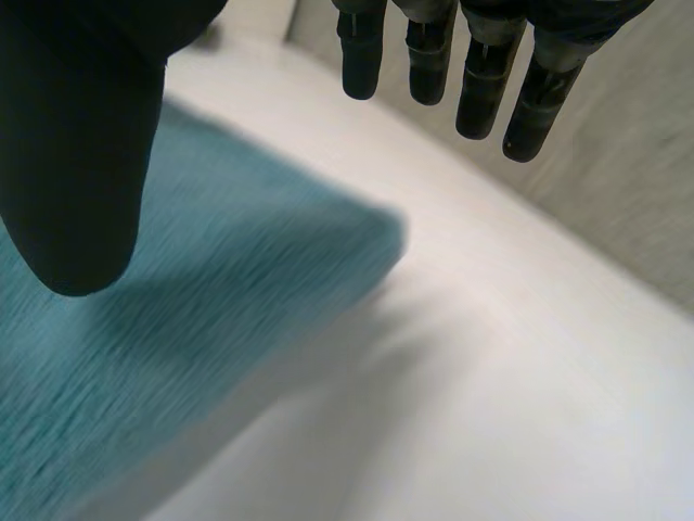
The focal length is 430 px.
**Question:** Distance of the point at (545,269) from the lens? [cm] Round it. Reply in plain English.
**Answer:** From where the picture was taken, the point at (545,269) is about 43 centimeters away.

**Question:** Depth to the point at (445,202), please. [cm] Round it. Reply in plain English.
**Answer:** The point at (445,202) appears at a camera distance of 47 centimeters.

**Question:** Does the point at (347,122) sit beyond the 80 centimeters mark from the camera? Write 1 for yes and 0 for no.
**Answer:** 0

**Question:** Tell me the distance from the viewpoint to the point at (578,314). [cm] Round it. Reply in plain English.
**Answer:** The point at (578,314) lies at roughly 39 centimeters from the camera.

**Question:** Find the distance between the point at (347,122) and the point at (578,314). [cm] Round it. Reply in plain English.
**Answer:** The estimated distance from the point at (578,314) to the point at (347,122) is 36 centimeters.

